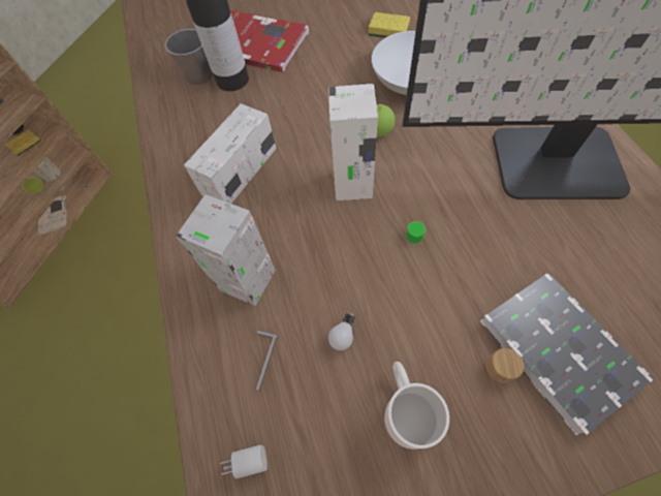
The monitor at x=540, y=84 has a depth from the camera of 583 mm.
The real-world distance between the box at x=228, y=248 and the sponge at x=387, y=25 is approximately 735 mm.
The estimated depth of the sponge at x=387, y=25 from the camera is 926 mm.
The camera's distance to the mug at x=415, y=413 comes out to 549 mm.
